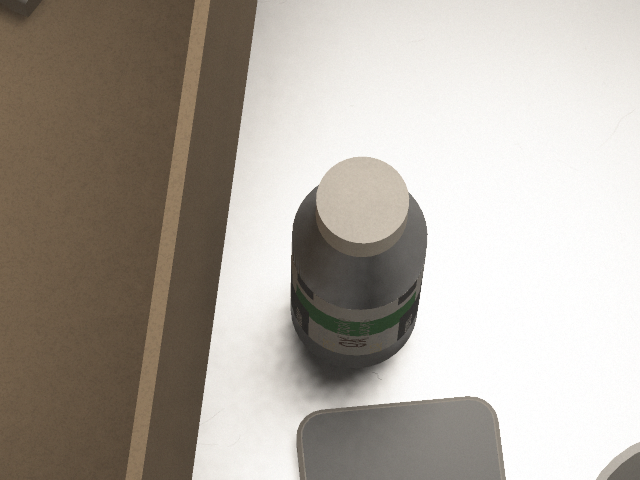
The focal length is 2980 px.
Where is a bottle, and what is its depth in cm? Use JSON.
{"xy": [357, 264], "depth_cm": 97.2}
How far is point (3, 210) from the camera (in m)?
1.069
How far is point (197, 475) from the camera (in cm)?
103.9
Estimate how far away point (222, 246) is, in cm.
106.1
